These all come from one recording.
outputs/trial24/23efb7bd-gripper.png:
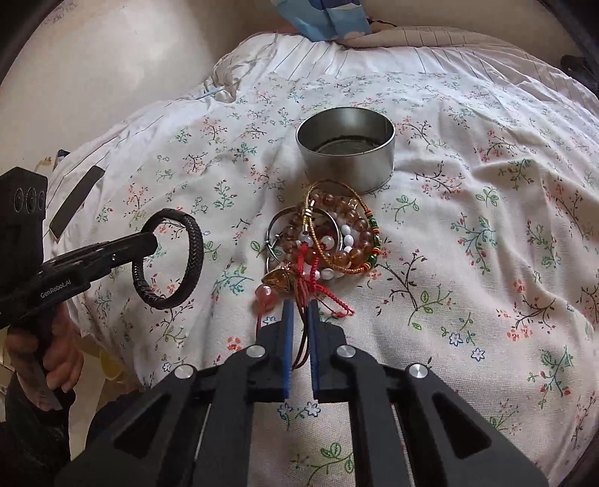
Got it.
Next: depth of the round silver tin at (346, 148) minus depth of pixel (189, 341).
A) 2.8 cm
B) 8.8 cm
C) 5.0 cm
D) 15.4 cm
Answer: B
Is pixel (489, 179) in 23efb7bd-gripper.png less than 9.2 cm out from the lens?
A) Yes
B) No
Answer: B
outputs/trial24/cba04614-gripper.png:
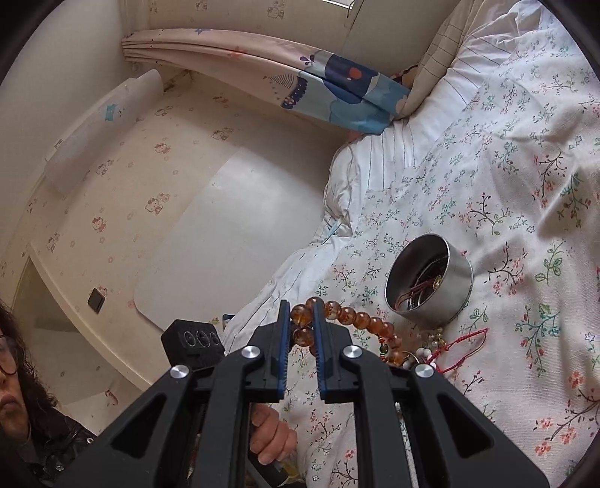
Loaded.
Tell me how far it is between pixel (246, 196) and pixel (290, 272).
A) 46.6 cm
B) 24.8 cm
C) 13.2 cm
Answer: A
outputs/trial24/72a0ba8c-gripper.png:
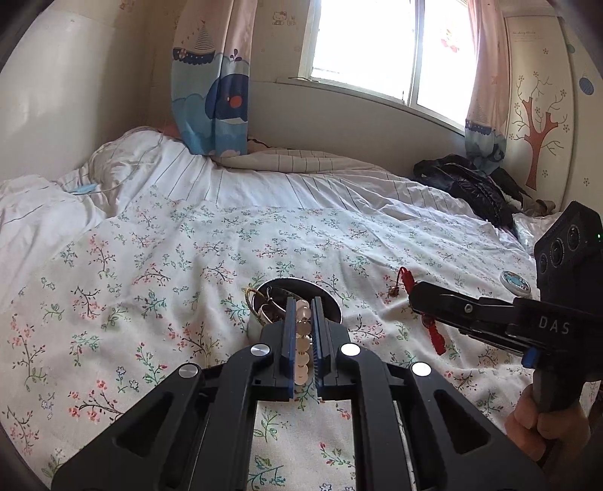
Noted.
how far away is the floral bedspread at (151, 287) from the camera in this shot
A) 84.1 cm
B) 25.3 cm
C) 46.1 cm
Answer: B
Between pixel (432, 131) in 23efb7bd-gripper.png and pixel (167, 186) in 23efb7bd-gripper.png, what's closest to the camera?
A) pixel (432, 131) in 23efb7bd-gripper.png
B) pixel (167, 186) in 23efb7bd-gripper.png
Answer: A
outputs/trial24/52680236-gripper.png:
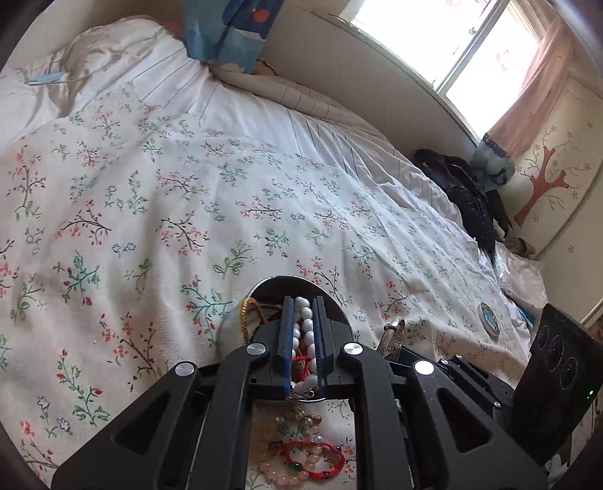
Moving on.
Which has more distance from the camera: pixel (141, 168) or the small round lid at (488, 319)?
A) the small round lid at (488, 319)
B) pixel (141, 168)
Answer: A
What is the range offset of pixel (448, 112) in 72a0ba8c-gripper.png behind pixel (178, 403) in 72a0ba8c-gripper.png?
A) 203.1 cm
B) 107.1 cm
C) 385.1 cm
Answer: B
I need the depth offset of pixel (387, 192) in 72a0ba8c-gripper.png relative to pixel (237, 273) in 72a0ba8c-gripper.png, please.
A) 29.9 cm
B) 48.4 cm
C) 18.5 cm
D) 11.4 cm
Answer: B
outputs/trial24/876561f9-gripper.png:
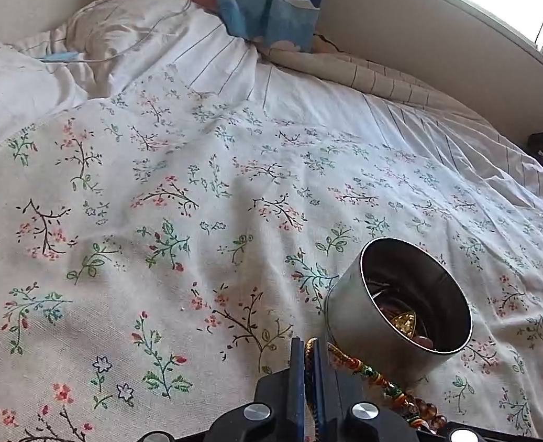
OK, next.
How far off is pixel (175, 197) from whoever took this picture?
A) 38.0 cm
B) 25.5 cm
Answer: B
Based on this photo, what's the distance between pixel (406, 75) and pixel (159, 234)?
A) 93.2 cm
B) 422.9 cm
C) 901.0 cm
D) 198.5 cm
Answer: A
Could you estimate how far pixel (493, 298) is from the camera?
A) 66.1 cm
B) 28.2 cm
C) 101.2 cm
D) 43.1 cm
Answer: B
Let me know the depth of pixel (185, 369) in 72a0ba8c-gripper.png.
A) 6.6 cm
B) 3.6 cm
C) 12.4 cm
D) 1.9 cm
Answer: A
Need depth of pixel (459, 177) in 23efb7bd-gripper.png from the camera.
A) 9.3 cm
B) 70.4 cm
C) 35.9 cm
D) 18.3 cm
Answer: D
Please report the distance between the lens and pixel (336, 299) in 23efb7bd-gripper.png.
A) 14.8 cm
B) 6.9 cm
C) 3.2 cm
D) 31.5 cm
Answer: A
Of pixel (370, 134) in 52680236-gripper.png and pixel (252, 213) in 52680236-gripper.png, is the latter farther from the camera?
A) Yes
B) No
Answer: B
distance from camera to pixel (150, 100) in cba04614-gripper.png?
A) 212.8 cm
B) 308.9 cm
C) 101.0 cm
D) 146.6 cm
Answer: C
